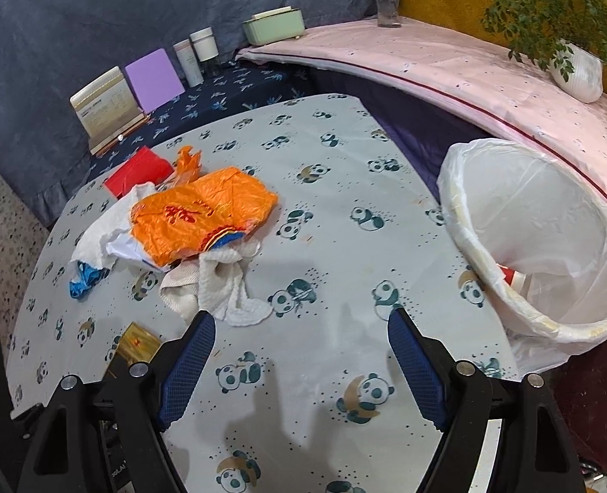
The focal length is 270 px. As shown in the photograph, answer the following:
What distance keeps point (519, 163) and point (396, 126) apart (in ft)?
1.427

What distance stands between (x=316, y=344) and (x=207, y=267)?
0.094 meters

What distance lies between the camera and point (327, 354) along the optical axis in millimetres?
173

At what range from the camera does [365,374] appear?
0.158 metres

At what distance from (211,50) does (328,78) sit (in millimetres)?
456

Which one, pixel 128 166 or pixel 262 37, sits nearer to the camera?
pixel 128 166

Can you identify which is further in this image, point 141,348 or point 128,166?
point 128,166

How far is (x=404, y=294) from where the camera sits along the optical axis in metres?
0.185

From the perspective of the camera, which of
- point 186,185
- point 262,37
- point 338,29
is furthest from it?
point 338,29

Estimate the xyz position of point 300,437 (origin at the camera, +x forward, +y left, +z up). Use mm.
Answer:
(140, 1, -121)

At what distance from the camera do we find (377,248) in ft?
0.700

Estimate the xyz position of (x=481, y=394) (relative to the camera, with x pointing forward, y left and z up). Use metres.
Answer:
(0.057, -0.052, -0.043)

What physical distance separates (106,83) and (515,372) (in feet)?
3.717

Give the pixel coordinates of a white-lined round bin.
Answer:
(536,231)

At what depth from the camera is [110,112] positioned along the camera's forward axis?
666mm

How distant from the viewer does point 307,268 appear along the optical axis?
0.709 ft

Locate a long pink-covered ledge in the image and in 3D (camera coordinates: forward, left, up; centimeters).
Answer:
(466,78), at (31.9, -26.7, 27.3)

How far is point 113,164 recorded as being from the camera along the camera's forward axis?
0.540m

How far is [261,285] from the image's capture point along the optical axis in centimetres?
21.5
